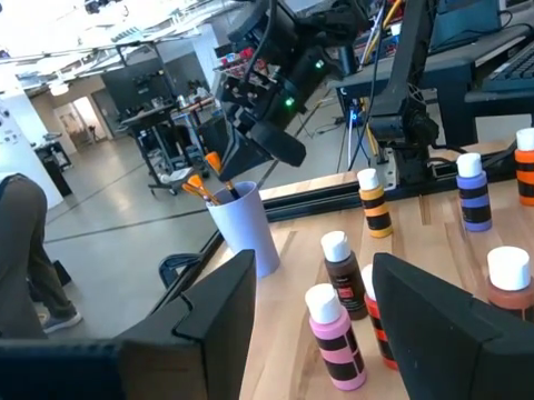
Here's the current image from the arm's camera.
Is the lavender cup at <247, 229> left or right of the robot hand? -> Left
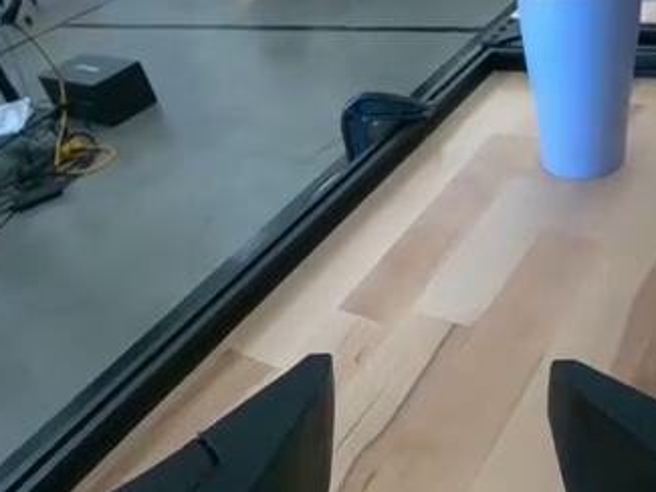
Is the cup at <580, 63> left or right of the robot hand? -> Right
